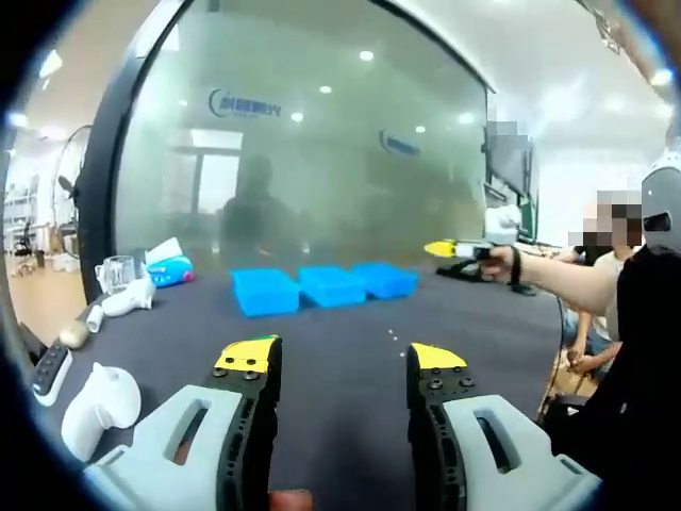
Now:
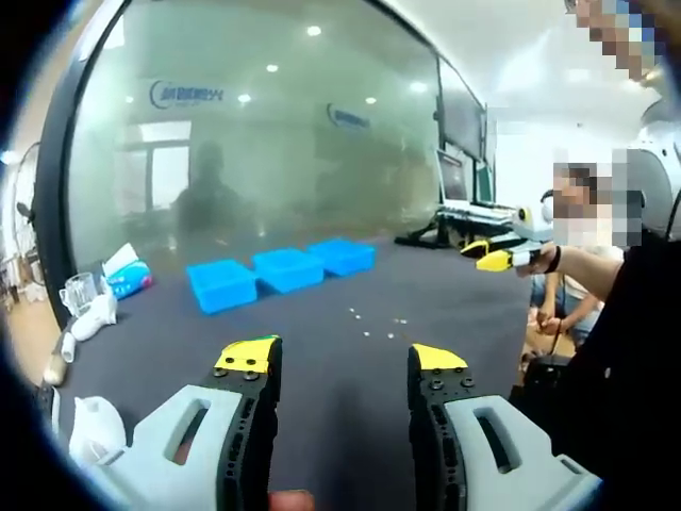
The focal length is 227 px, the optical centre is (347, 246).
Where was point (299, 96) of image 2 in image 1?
[352, 119]
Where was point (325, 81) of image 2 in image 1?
[377, 106]
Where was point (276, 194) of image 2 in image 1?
[324, 213]
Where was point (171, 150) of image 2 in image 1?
[221, 158]
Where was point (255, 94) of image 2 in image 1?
[308, 113]
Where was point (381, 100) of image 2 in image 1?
[430, 129]
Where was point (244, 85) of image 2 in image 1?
[297, 103]
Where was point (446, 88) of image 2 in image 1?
[493, 122]
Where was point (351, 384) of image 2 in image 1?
[380, 401]
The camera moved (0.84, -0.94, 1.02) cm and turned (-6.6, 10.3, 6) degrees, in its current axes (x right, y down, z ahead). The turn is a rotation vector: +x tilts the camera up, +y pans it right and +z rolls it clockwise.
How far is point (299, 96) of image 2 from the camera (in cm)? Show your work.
Match in image 1: (352, 119)
Lens distortion: too large to triangulate
Estimated depth ~ 66.5 cm
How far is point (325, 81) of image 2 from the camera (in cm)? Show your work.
Match in image 1: (377, 106)
Lens distortion: too large to triangulate
Estimated depth ~ 71.7 cm
